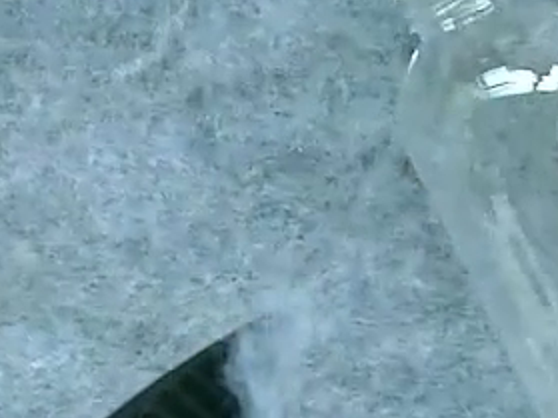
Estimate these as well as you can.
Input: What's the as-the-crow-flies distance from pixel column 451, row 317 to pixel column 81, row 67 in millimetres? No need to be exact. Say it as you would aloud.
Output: Ninety-eight millimetres.
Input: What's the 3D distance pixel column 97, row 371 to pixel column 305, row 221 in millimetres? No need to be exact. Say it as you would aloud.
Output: Fifty-nine millimetres.
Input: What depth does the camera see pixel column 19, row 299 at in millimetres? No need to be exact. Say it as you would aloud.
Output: Two hundred four millimetres.
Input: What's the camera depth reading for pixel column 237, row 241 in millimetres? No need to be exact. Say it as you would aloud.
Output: Two hundred millimetres.
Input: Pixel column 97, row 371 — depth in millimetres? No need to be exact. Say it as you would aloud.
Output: Two hundred eight millimetres.
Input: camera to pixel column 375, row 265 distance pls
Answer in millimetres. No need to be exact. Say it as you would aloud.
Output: Two hundred one millimetres.
